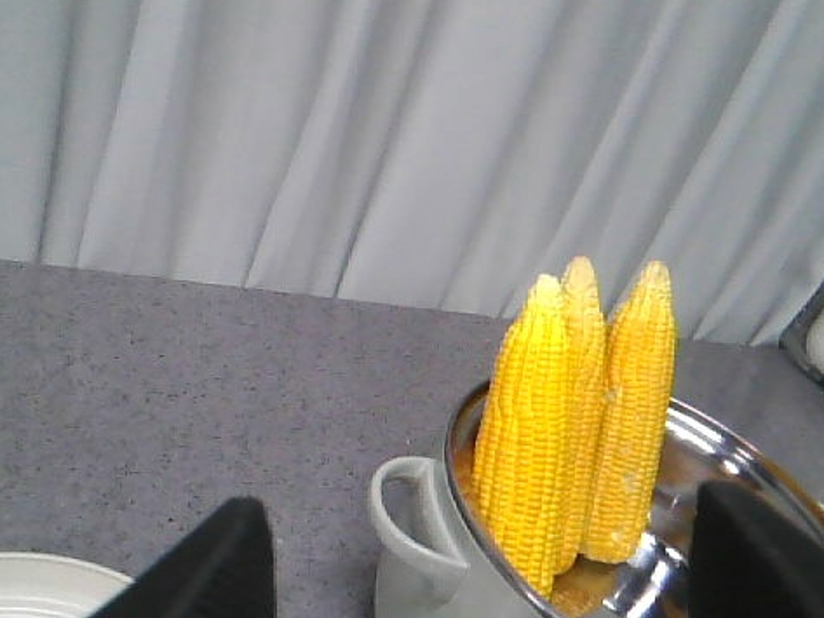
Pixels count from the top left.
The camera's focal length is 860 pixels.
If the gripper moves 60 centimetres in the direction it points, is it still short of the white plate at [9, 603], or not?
nope
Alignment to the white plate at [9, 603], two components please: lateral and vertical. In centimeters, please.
The move is 21.9 centimetres to the left and 20.0 centimetres down.
